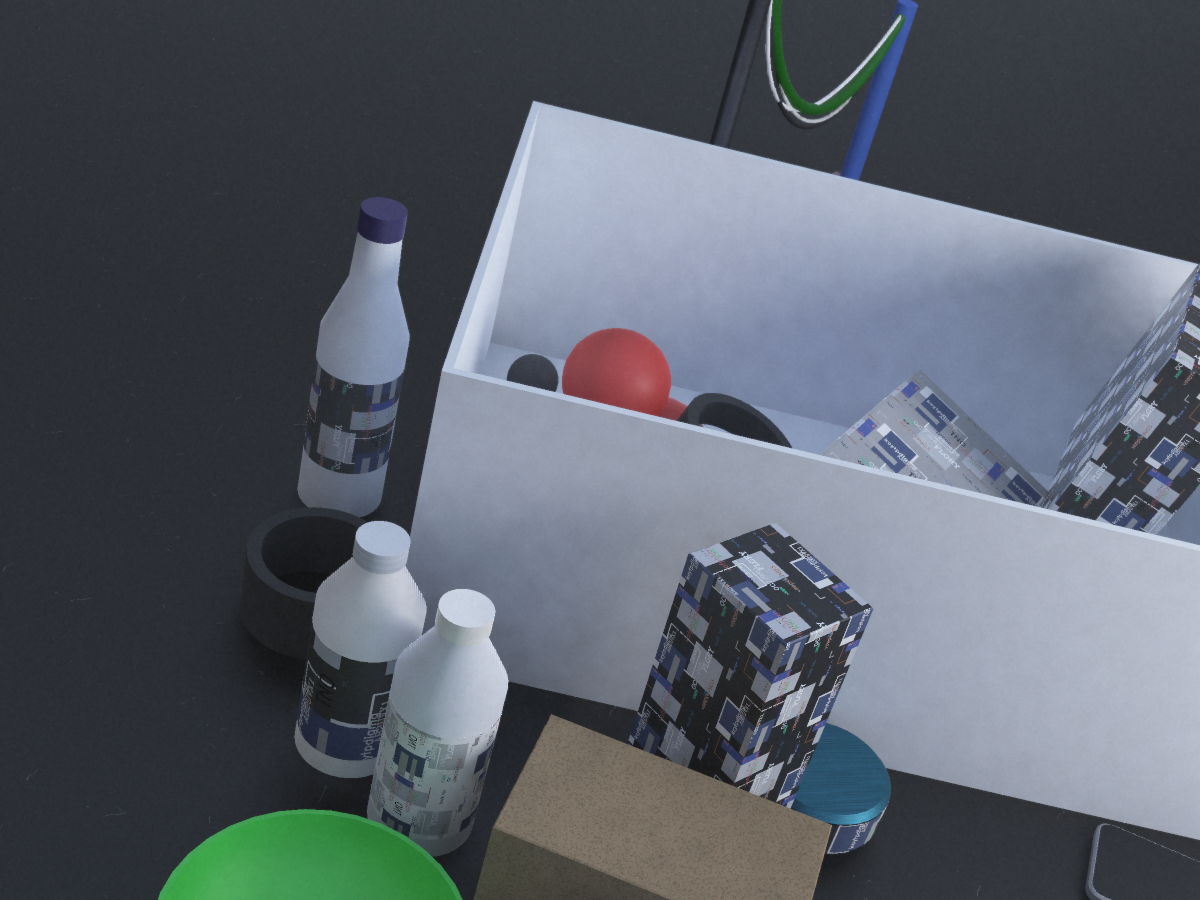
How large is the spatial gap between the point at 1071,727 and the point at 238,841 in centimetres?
51.6

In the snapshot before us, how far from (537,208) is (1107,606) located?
0.56m

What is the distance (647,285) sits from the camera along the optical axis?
1.32m

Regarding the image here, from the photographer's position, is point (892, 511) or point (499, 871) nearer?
point (499, 871)

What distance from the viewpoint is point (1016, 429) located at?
1.37m

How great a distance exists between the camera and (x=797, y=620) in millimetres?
852

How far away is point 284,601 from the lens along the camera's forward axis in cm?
100.0

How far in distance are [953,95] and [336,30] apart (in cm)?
79.7

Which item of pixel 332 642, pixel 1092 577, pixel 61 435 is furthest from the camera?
pixel 61 435

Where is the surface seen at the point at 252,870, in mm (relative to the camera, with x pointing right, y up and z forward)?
(-184, -222, 860)

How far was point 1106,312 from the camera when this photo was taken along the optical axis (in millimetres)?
1297

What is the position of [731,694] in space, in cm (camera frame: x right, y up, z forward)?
(7.1, -13.2, 87.8)

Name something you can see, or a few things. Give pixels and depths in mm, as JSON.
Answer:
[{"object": "ball", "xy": [534, 372], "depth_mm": 1230}, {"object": "bottle", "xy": [357, 652], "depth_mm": 895}]

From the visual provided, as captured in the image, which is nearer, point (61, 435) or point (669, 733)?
point (669, 733)

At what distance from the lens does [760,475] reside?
0.94 m

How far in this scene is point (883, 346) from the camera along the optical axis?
133.3 centimetres

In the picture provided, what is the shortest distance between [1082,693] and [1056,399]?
1.304 ft

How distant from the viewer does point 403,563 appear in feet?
2.92
